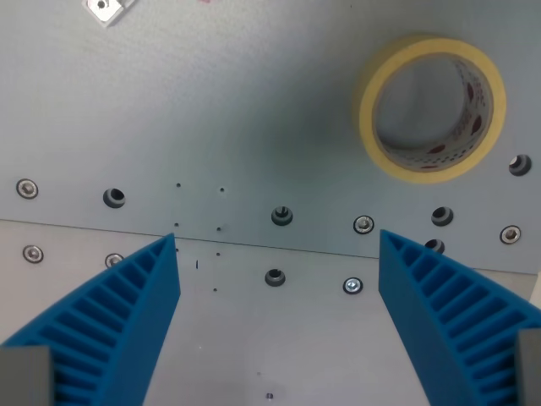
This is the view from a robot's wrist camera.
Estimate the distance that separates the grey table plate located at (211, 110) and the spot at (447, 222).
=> The straight-line distance between the grey table plate located at (211, 110) and the spot at (447, 222) is 8.7in.
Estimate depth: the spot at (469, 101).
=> The spot at (469, 101) sits 15.4in from the camera.
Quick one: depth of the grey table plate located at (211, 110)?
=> The grey table plate located at (211, 110) is at a depth of 15.8in.
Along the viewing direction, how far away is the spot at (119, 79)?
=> By my estimate, the spot at (119, 79) is 15.4in from the camera.
